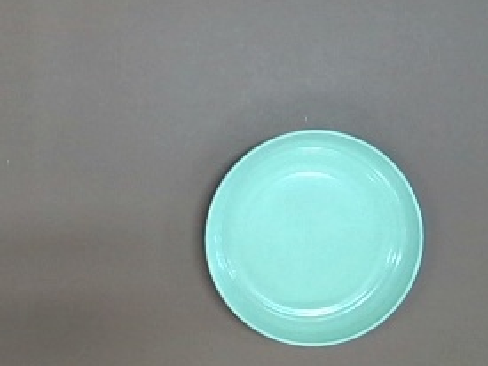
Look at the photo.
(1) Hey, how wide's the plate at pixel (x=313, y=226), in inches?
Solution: Something like 7.7 inches.
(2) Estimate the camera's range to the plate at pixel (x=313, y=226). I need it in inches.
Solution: It's 25.2 inches away.
